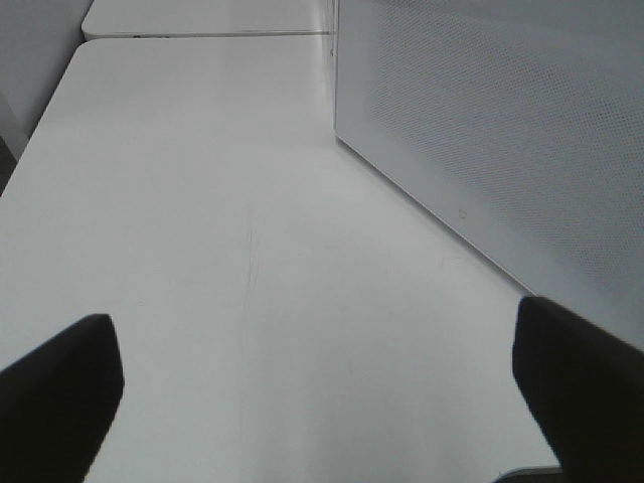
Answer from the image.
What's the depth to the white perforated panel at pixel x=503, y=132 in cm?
36.0 cm.
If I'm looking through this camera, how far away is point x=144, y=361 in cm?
39.0 cm.
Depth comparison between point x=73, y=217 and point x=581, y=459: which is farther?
Point x=73, y=217.
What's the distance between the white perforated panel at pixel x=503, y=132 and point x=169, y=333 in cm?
30.2 cm.
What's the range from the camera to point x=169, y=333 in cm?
40.5 cm.
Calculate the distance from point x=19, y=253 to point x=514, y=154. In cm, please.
43.7 cm.
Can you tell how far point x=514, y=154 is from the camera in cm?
36.0 cm.
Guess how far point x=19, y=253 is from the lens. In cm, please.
46.3 cm.
